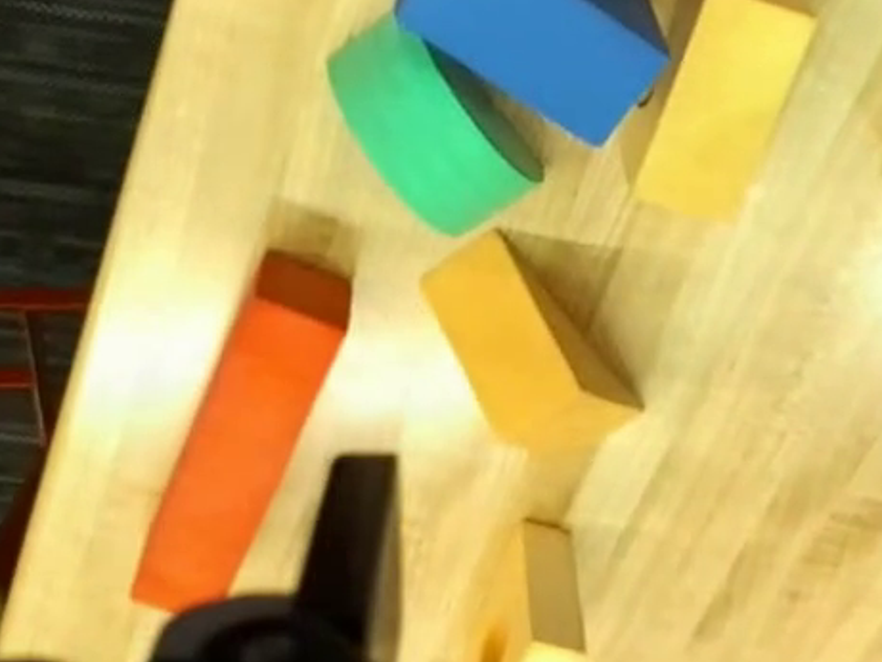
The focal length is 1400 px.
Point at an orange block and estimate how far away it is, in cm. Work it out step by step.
Pixel: (295, 310)
Edges: (193, 417), (289, 460)
Span in the image = √((289 - 193)² + (460 - 417)²) = 105 px
Actual span ≈ 3.9 cm
Distance = focal length · actual span / span in the image = 1400 · 3.9 / 105 = 52.0 cm
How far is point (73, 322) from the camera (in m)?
1.67
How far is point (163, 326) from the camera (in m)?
0.54
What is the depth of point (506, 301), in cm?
52.1
